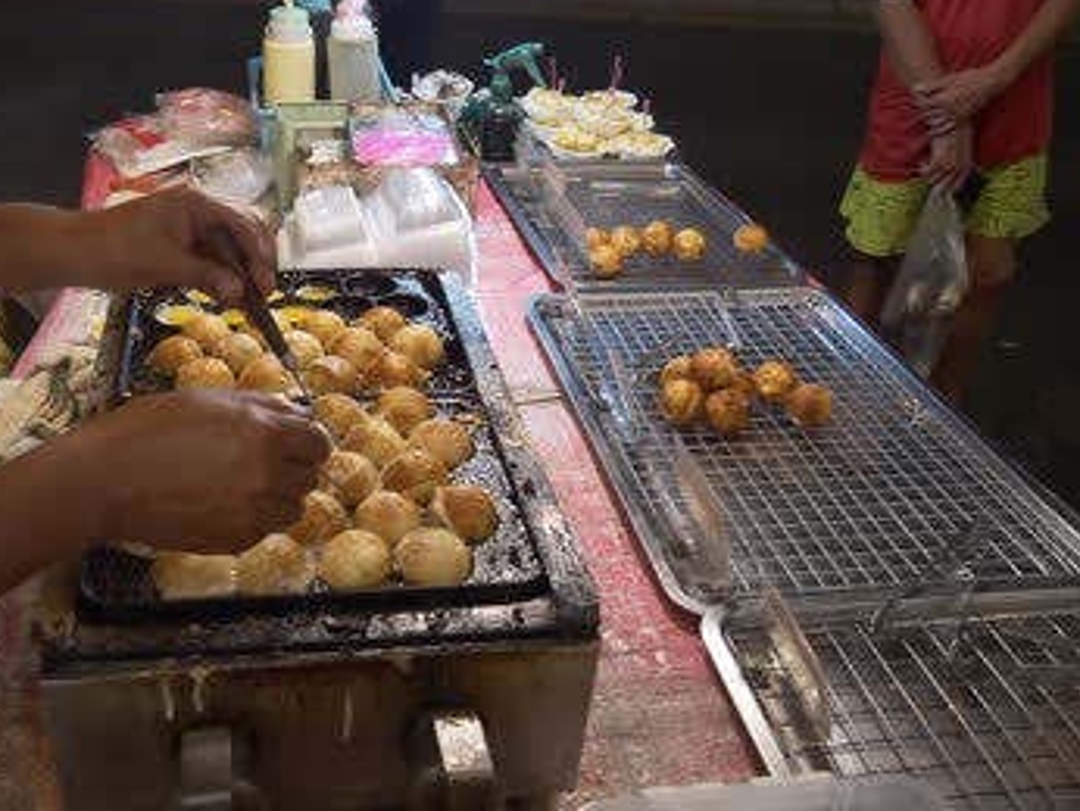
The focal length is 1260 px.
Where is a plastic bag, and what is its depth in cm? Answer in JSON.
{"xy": [928, 285], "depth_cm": 210.6}
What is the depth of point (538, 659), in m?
1.09
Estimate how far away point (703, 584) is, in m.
1.33
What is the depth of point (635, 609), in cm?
133.2
